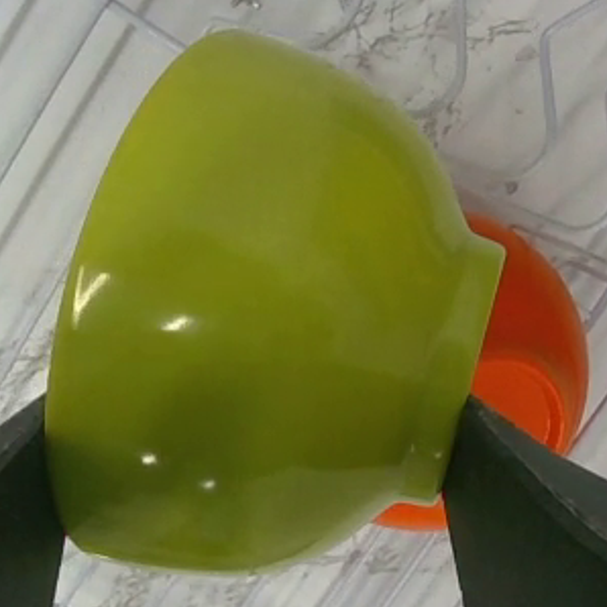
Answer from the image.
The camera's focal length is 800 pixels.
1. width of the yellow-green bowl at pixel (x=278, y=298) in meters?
About 0.064 m.
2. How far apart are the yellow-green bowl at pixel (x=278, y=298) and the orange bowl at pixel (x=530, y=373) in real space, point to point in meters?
About 0.135 m.
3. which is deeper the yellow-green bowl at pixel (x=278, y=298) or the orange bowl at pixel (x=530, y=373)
The orange bowl.
